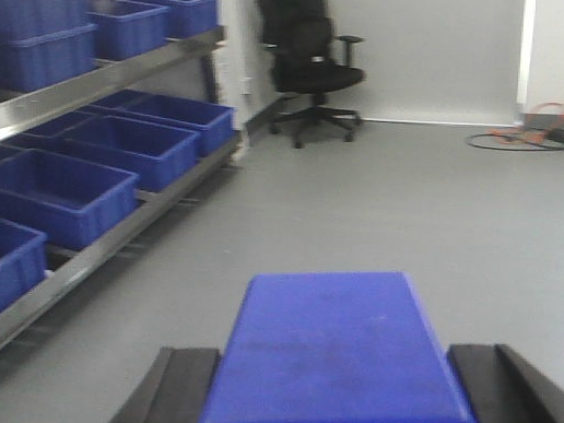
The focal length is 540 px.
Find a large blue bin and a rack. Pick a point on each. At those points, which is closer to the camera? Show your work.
Large blue bin: pixel (338, 412), depth ~ 8.1 cm
Rack: pixel (10, 117), depth ~ 155.9 cm
Depths: 8.1 < 155.9
Closer to the camera: large blue bin
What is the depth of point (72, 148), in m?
2.265
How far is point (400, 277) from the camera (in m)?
0.119
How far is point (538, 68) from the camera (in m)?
3.239
